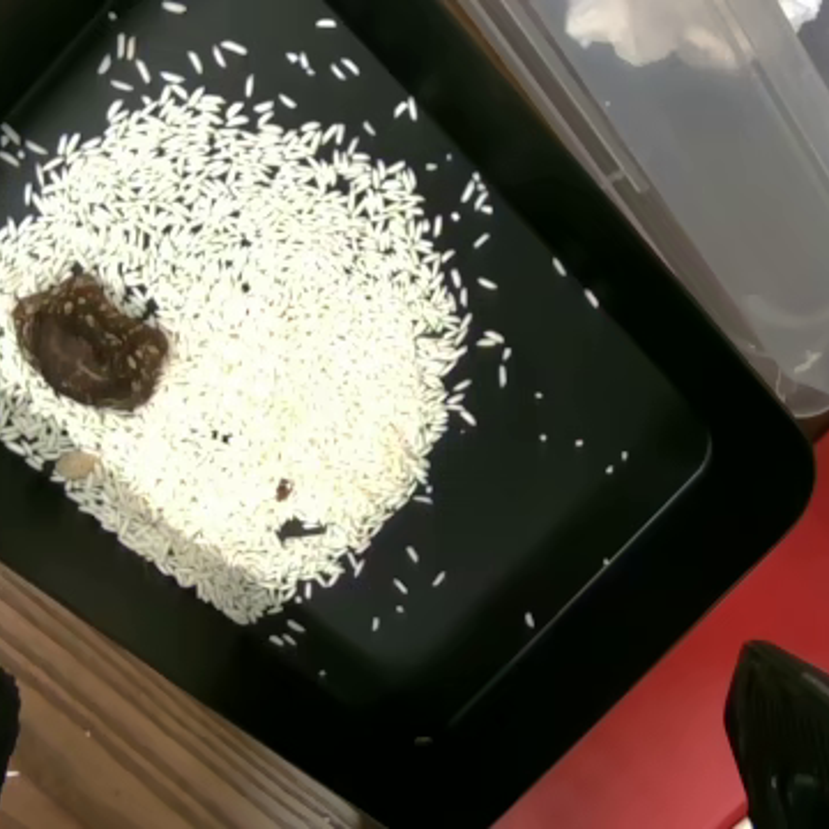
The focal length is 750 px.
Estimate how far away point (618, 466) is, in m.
0.27
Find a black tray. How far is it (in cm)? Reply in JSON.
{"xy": [454, 698], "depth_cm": 28.3}
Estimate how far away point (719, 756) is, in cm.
30.8
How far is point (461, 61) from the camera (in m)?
0.20
